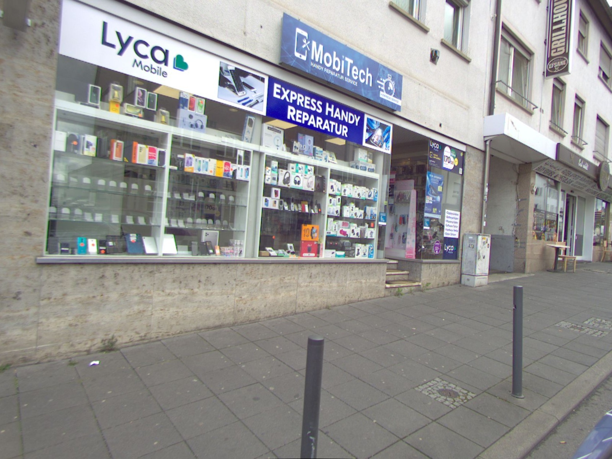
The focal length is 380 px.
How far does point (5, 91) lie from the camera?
3181mm

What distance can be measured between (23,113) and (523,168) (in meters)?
11.2

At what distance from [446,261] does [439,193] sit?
4.37 ft

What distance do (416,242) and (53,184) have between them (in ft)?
20.6

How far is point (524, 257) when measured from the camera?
1037cm

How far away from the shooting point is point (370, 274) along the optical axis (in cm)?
618

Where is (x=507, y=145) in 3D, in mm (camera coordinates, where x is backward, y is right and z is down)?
(-9088, 4898, -1954)

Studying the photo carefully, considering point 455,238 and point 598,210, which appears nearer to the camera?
point 455,238

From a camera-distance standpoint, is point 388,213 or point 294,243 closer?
point 294,243

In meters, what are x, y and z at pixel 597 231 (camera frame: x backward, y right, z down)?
(-14.45, 11.27, 0.08)

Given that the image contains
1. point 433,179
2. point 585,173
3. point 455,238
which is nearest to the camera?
point 433,179

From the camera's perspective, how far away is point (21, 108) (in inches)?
128

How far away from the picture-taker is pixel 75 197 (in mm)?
4253

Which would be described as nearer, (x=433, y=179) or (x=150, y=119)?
(x=150, y=119)

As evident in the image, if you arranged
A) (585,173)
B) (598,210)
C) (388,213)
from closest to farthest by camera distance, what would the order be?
(388,213), (585,173), (598,210)

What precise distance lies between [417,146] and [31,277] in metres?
8.54

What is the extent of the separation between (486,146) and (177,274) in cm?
734

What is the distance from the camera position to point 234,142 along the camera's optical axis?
4.59 meters

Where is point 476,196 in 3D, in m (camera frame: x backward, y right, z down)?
(-8.34, 3.78, -0.71)

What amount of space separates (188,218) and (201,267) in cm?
283

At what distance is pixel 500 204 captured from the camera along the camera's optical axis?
11.0m

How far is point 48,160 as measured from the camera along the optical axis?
3387 mm

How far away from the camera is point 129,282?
383 centimetres
